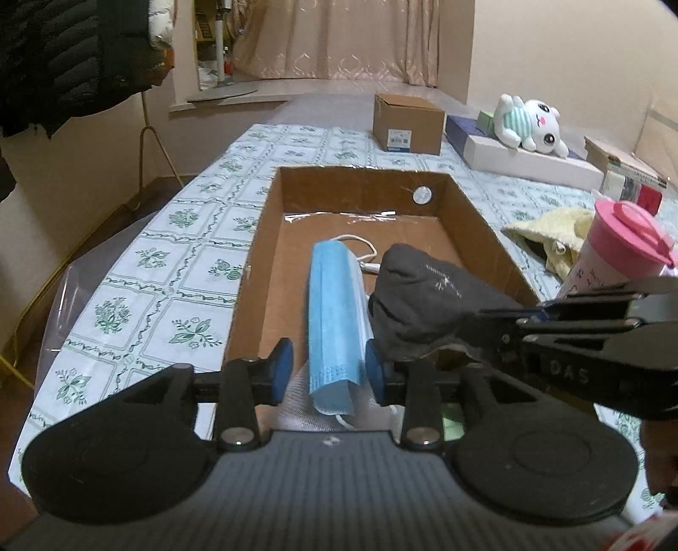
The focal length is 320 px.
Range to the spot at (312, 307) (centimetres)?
21.4 cm.
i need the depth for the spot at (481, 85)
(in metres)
1.173 m.
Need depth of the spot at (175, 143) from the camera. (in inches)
58.0 in.
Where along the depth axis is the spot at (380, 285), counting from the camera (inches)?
8.5 in.
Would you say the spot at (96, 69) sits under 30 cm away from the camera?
No.
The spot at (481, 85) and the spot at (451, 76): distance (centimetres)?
35.4 cm.
